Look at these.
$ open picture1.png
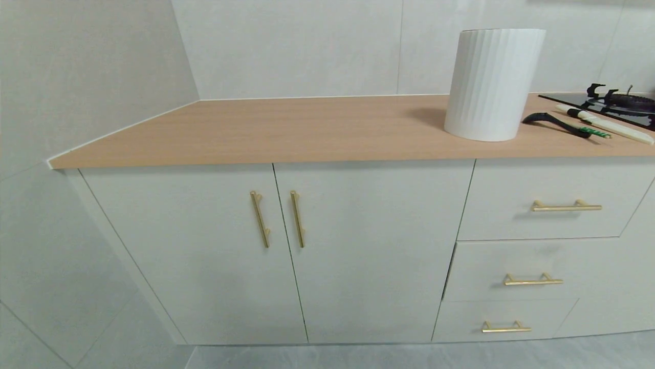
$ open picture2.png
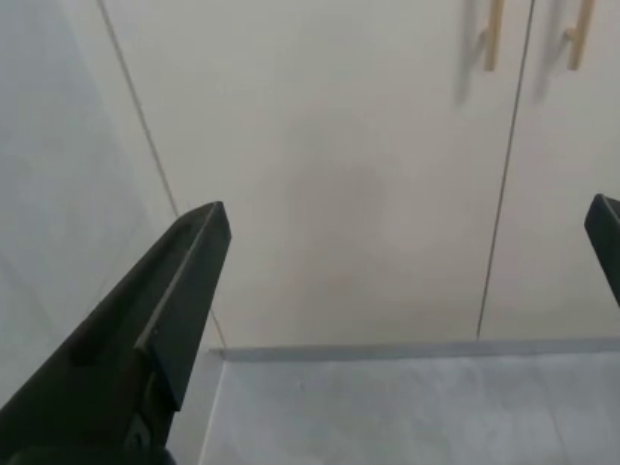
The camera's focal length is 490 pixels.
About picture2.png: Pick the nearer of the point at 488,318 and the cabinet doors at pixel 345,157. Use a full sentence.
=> From the camera's viewpoint, the closer of the point at 488,318 and the cabinet doors at pixel 345,157 is the cabinet doors at pixel 345,157.
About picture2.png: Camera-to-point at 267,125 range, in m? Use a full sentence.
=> The point at 267,125 has a depth from the camera of 0.543 m.
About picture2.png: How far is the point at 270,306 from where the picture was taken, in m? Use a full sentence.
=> Looking through the camera, the point at 270,306 is about 0.728 m away.
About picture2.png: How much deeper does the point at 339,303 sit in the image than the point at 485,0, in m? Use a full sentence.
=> Relative to the camera, the point at 339,303 is deeper than the point at 485,0 by 0.280 m.
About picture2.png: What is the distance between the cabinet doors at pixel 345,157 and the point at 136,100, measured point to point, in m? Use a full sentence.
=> The 3D distance between the cabinet doors at pixel 345,157 and the point at 136,100 comes to 0.230 m.
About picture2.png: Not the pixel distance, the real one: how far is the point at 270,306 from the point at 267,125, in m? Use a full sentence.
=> A straight line from the point at 270,306 to the point at 267,125 would be 0.293 m long.
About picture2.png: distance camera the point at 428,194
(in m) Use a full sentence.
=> Measured from the camera, the point at 428,194 is 0.585 m away.
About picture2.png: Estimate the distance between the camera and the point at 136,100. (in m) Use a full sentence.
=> Measured from the camera, the point at 136,100 is 0.538 m away.
